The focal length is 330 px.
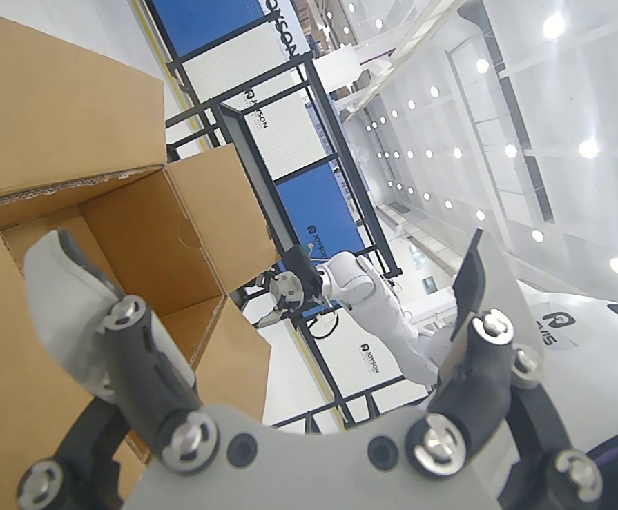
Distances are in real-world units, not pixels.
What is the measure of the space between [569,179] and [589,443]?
5245 mm

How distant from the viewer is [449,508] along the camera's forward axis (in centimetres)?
5.6

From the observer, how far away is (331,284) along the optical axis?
28.03 inches

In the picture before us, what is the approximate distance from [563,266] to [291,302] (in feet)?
19.045

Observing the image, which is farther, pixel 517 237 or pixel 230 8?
pixel 517 237

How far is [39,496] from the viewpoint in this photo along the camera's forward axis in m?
0.067

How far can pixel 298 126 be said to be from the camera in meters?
3.101

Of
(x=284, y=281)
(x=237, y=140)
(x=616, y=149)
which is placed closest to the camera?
(x=284, y=281)

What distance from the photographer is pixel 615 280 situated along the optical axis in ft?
14.013

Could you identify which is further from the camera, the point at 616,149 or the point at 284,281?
the point at 616,149

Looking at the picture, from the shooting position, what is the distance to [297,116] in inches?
121.03

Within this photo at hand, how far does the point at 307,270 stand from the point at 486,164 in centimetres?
566.9

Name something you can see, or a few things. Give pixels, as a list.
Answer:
- box (119, 236)

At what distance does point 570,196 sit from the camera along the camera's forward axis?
14.243 feet

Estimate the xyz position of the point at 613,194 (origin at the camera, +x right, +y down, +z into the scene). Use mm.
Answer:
(3745, -723, 3785)

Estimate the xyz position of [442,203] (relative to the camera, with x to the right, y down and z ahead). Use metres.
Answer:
(2.640, -1.011, 6.385)

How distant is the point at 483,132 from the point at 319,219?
140.44 inches

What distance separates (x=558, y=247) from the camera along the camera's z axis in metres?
4.889
